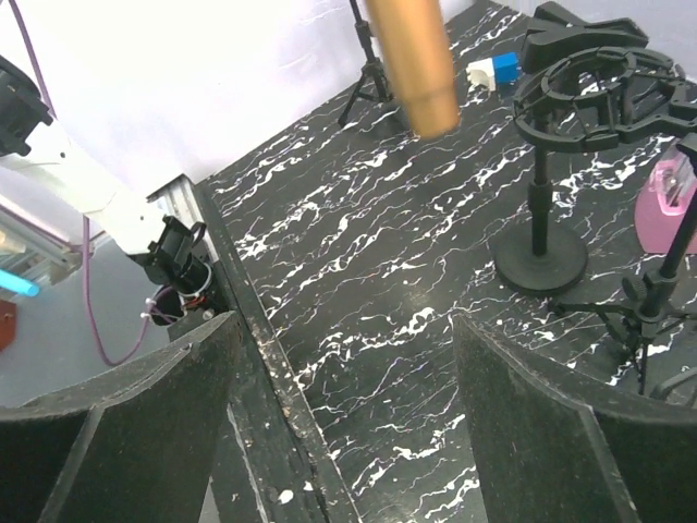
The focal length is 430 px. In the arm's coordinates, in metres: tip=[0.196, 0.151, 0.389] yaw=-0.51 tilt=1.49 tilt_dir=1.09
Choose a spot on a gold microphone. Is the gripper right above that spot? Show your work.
Gold microphone: pixel (407, 26)
Spot straight below the gripper: (465, 485)
Error right in the image ≈ 0.040 m (measured parallel to the ground, though from here the point appears left of the landing spot)
Error up in the image ≈ 0.131 m
Image right, in the arm's axes = (cos(yaw), sin(yaw)) = (cos(-0.51), sin(-0.51)) = (0.873, -0.488)
Image up, in the arm's axes = (-sin(yaw), cos(yaw)) = (0.488, 0.873)
Move = error right × image right + error up × image up = 0.040 × (0.873, -0.488) + 0.131 × (0.488, 0.873) = (0.099, 0.095) m
Goal = tip + move = (0.196, 0.151) + (0.099, 0.095) = (0.295, 0.246) m
Length of the move = √(0.099² + 0.095²) = 0.137 m
Lined up (within 0.02 m)? 0.137 ≥ 0.02, so no
